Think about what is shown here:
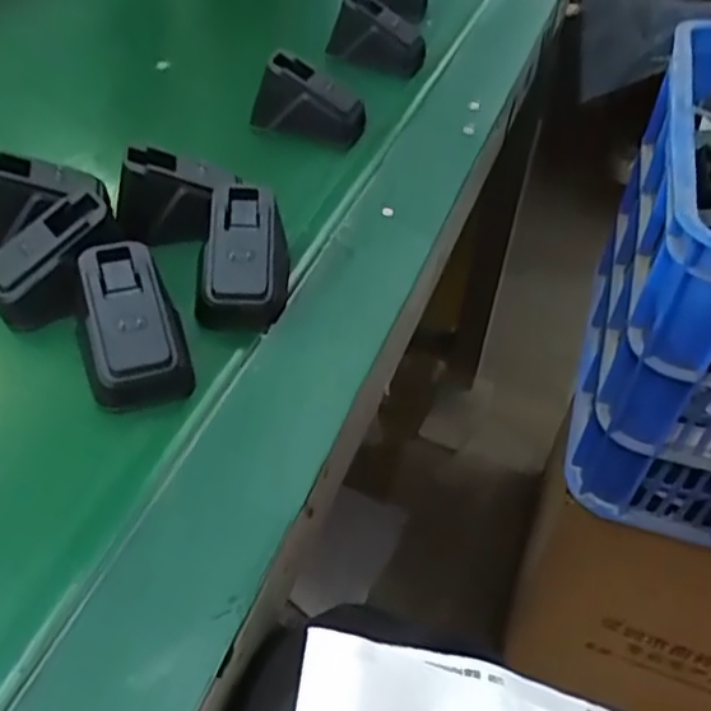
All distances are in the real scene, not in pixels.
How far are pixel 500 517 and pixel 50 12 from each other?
42.00 inches

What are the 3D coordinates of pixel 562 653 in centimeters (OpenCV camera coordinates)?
(23.2, 33.4, 85.0)

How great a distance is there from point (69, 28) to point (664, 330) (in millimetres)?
1064

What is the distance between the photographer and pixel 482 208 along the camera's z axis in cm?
105.5

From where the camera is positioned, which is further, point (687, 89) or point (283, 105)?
point (687, 89)

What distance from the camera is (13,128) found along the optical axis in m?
1.382

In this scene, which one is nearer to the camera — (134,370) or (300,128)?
(134,370)

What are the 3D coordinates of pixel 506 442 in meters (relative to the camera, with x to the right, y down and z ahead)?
(0.243, 0.141, 1.221)

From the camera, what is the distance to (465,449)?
1215 mm

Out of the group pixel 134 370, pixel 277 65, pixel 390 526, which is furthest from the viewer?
pixel 390 526

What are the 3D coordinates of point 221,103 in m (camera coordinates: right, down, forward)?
(-0.212, -0.397, 1.195)

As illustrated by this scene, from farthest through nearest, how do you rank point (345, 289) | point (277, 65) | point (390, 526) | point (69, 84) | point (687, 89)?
point (69, 84), point (390, 526), point (687, 89), point (277, 65), point (345, 289)

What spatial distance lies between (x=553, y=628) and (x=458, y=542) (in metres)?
0.367

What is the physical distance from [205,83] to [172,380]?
96.2cm

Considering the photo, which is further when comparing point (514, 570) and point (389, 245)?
point (514, 570)

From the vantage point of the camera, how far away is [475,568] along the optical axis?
3.960 feet

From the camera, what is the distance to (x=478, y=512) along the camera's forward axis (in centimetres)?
122.1

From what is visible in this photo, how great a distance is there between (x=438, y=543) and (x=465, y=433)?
7.07 inches

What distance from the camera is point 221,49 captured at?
1099 mm

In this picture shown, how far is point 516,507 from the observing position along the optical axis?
4.027 ft

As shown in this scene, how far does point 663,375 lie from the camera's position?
21.89 inches

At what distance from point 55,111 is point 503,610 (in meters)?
1.148

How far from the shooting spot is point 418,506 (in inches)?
47.70
